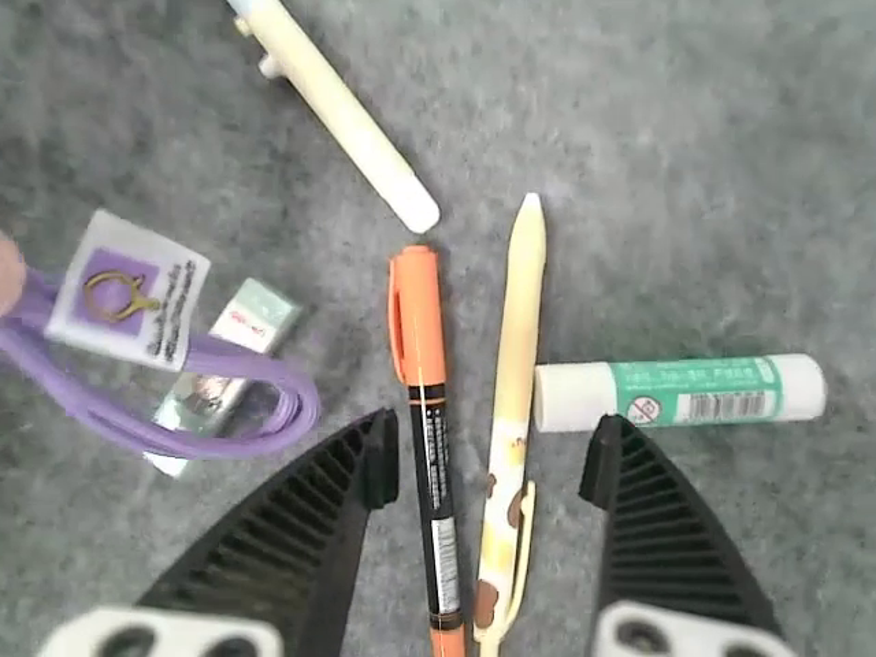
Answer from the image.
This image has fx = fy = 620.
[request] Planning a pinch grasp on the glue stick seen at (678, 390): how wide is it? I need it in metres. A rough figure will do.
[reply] 0.02 metres, roughly.
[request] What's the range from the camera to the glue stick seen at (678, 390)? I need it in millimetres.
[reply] It's roughly 177 millimetres from the lens.
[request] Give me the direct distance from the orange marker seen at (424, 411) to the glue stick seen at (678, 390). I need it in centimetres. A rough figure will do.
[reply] Roughly 7 centimetres in a straight line.
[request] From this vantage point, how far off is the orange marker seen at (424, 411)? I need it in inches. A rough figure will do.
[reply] Close to 7 inches.
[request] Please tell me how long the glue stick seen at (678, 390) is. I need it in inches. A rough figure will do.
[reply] About 3 inches.
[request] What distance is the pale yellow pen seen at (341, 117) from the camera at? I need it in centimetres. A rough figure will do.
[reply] It's 19 centimetres away.
